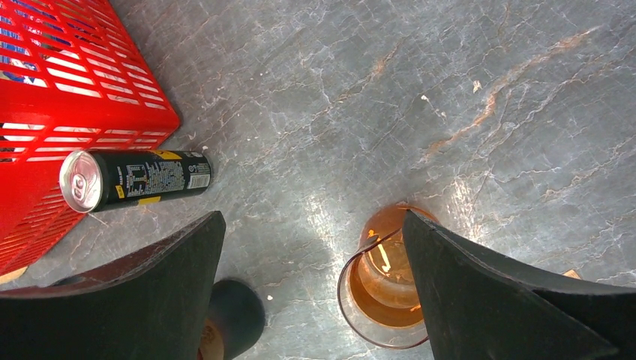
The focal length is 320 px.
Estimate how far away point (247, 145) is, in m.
0.389
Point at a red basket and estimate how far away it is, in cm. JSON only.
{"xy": [82, 97], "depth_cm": 27.9}
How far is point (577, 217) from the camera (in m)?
0.285
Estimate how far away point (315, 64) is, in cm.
35.5
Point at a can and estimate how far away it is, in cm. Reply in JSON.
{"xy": [113, 179], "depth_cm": 28.0}
